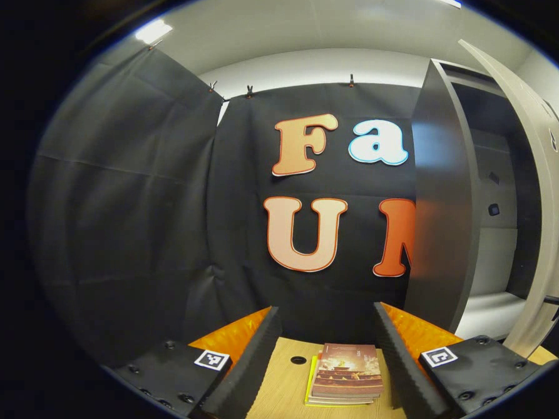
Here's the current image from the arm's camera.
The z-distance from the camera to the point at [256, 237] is 31.0 inches.
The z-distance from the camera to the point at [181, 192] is 29.1 inches.
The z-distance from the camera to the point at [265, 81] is 39.0 inches.
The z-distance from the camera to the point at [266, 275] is 29.9 inches.
